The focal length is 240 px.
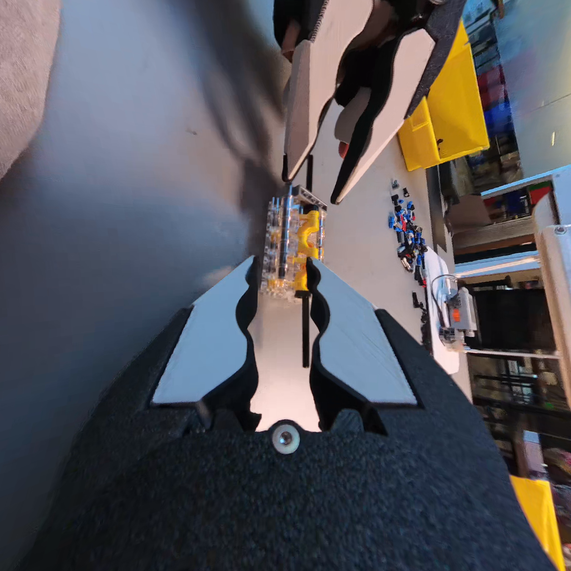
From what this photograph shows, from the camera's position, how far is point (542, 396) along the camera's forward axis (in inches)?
126.37

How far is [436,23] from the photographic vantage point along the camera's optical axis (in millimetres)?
138

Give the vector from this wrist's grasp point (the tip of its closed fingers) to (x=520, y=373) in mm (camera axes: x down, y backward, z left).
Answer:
(1316, -3371, -3458)

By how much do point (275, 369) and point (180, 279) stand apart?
8.4 centimetres

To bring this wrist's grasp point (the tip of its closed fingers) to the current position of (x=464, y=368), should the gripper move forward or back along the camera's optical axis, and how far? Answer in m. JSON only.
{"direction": "forward", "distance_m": 0.381}

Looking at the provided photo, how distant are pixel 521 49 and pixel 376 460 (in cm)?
584.7

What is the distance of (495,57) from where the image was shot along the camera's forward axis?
3695mm

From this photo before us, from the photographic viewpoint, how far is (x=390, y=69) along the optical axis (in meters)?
0.140

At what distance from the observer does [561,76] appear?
10.193 feet

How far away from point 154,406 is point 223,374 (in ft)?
0.061

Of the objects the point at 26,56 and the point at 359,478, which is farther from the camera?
the point at 26,56

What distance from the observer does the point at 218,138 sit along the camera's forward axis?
15.2cm

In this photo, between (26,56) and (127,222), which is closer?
(26,56)

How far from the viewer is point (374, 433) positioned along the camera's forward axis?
62mm

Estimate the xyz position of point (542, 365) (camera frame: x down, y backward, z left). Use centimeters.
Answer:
(111.4, -332.9, -357.2)

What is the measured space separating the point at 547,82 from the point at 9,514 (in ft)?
18.096

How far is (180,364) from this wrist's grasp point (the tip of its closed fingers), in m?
0.094

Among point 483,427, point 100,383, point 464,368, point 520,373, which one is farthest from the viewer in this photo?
point 520,373

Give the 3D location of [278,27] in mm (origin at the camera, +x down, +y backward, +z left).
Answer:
(-178, -166, 5)

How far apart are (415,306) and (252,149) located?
313 mm

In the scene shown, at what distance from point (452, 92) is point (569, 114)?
14.638 ft

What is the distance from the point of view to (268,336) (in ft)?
0.524

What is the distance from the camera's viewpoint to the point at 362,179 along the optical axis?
0.962ft

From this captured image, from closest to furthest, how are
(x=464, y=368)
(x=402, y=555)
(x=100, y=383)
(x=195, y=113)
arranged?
(x=402, y=555), (x=100, y=383), (x=195, y=113), (x=464, y=368)

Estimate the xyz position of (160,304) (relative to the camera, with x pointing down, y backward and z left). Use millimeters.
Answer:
(9, -116, 61)

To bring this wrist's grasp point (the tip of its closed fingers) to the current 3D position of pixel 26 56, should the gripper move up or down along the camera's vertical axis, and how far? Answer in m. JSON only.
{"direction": "up", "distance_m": 0.054}

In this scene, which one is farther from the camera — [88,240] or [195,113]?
[195,113]
